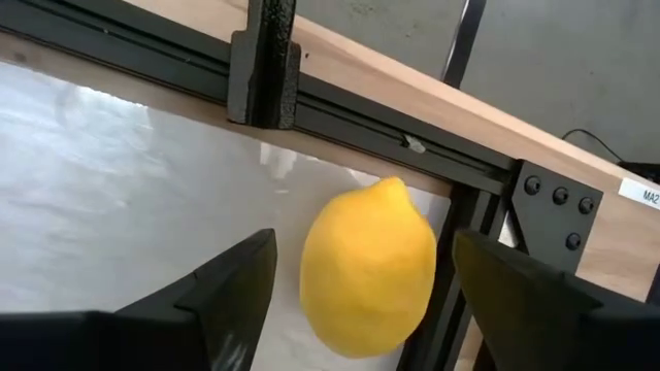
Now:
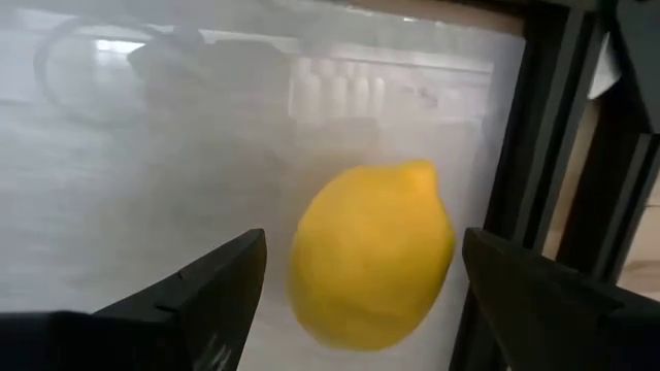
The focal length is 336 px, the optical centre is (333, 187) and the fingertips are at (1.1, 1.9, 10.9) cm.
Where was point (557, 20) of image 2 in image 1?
[472, 192]
